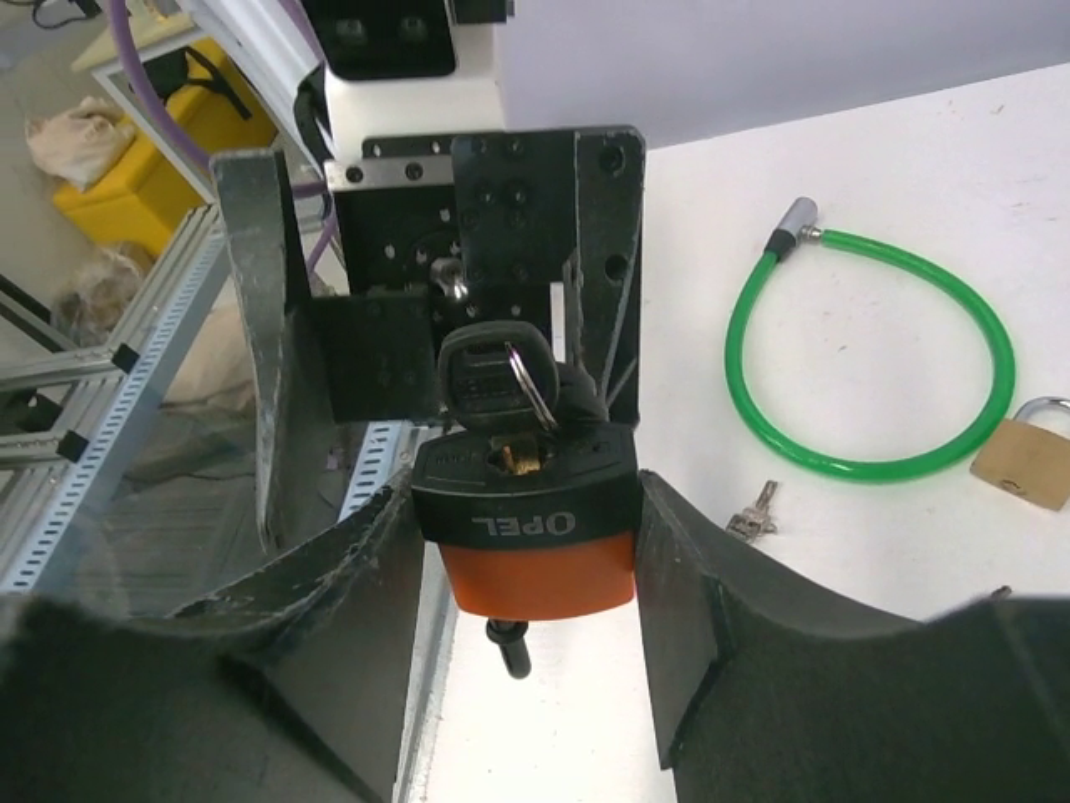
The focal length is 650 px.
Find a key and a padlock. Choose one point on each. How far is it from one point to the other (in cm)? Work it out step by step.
Key: at (499, 377), depth ≈ 12.1 cm
Padlock: at (1024, 459), depth ≈ 37.7 cm
Offset across the image ≈ 29.4 cm
Depth offset = 37.7 − 12.1 = 25.6 cm
Straight-line distance = √(offset across the image² + depth offset²) = √(29.4² + 25.6²) = 39.0 cm
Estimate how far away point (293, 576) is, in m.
0.085
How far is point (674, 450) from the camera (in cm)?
47.4
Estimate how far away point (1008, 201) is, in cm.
50.2
